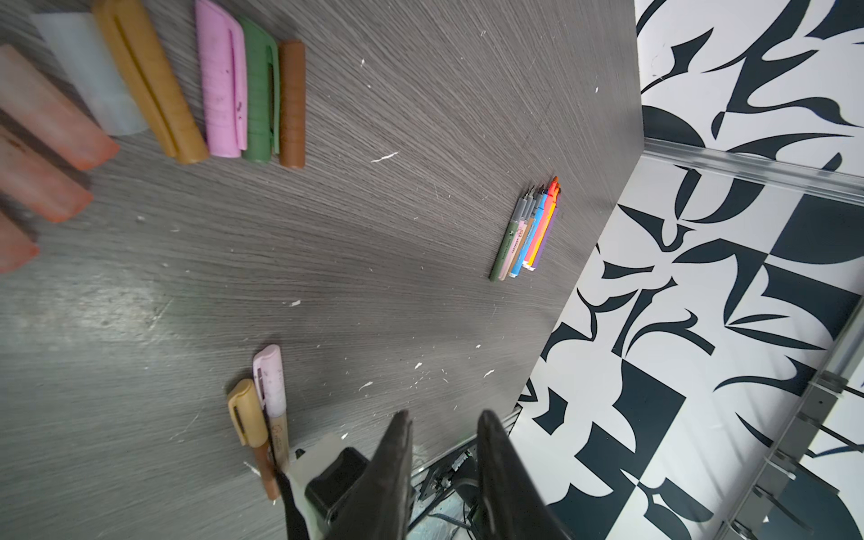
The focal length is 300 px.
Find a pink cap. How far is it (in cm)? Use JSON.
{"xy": [220, 46], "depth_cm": 12.8}
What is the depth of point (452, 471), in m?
0.594
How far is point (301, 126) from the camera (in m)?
0.162
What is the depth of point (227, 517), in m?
0.247
